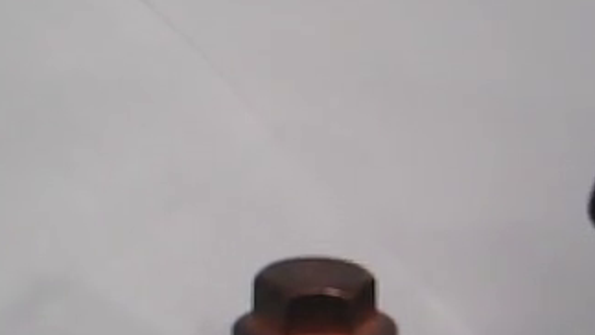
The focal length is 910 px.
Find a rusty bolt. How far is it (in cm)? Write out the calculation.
Pixel: (314, 315)
Edge pixels: (251, 311), (378, 311)
Size in the image = 378 − 251 = 127 px
Actual size ≈ 1.6 cm
Depth = focal length × actual size ÷ size in the image = 910 × 1.6 ÷ 127 = 11.5 cm
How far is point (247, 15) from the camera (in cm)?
68.7
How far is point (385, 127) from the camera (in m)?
0.671
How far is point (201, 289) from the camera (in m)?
0.570
